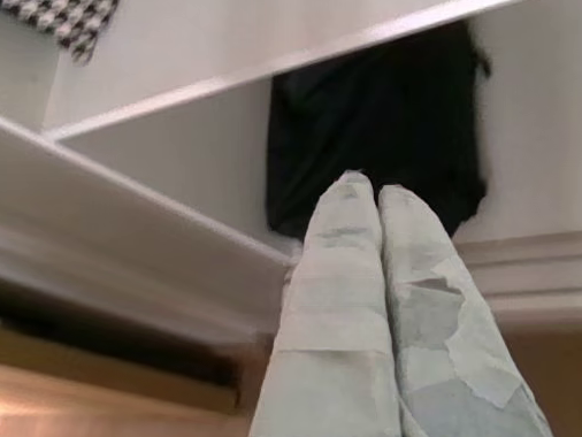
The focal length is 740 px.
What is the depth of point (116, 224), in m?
0.907
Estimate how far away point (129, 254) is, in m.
0.920
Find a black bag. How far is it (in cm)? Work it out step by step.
Pixel: (370, 107)
Edge pixels: (268, 133), (475, 127)
Apparent size = sqrt((475 - 268)^2 + (133 - 127)^2) = 207 px
Actual size ≈ 30.7 cm
Depth = focal length * actual size / apparent size = 740 * 30.7 / 207 = 109.7 cm
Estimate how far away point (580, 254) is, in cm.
89.4
